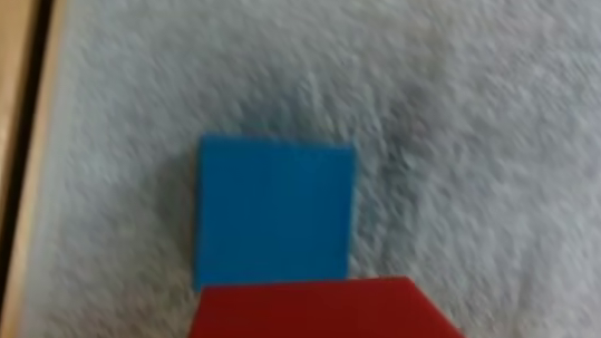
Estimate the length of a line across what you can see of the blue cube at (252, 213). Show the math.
Real size ≈ 3.9 cm
Edge pixels: (197, 211), (350, 219)
Size in pixels = √((350 - 197)² + (219 - 211)²) = 153 px
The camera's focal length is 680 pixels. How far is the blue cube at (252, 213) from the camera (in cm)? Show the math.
Distance = focal length · real size / size in pixels = 680 · 3.9 / 153 = 17.3 cm
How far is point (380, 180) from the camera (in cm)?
21.5
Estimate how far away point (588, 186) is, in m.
0.227
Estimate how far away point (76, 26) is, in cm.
19.6
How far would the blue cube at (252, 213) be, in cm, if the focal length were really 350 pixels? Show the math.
Distance = focal length · real size / size in pixels = 350 · 3.9 / 153 = 8.9 cm
